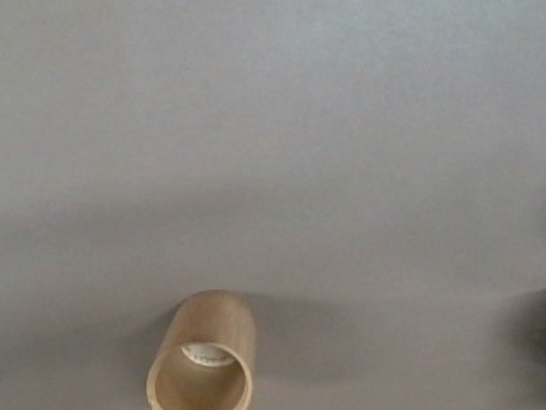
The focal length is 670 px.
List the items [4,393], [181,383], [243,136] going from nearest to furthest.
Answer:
[181,383], [243,136], [4,393]

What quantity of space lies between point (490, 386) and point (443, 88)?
0.28m

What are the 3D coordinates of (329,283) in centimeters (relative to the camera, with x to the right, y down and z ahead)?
(5.2, 7.3, 61.5)

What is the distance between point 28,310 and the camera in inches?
24.57

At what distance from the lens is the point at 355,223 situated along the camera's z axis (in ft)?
1.98

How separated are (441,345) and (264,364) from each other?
0.552 feet

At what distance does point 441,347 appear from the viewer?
0.62 m

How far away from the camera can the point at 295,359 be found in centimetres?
62.9

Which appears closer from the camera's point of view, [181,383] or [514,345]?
[181,383]

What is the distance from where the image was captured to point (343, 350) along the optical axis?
0.63 m

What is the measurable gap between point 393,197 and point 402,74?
0.11 m

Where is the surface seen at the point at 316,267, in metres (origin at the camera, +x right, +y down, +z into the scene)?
(0.039, 0.058, 0.612)

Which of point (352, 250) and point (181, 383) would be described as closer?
point (181, 383)

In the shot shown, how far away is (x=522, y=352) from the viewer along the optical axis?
2.048 feet

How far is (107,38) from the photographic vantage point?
0.58 metres

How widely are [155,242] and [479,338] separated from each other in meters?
0.32

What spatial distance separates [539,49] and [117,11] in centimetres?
35.9

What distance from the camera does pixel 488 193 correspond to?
59.8 cm

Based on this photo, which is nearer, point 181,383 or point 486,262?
point 181,383

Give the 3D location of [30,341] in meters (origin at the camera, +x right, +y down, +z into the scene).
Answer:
(-0.234, 0.132, 0.629)

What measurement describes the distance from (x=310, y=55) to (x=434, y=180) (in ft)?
0.51

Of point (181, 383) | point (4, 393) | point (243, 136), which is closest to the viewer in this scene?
point (181, 383)

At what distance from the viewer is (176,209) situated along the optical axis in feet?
1.98
